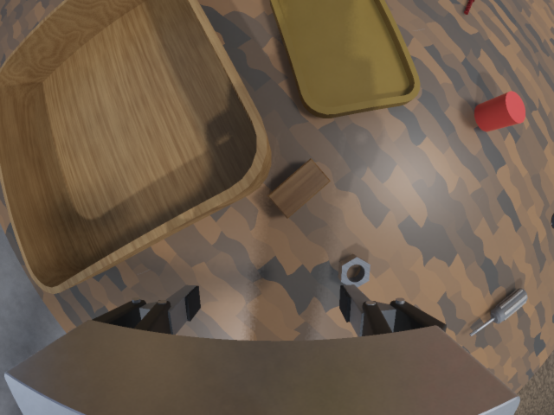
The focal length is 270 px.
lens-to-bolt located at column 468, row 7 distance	20.4 cm
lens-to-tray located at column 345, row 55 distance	21.9 cm
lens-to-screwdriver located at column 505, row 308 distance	21.7 cm
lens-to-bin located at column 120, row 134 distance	22.7 cm
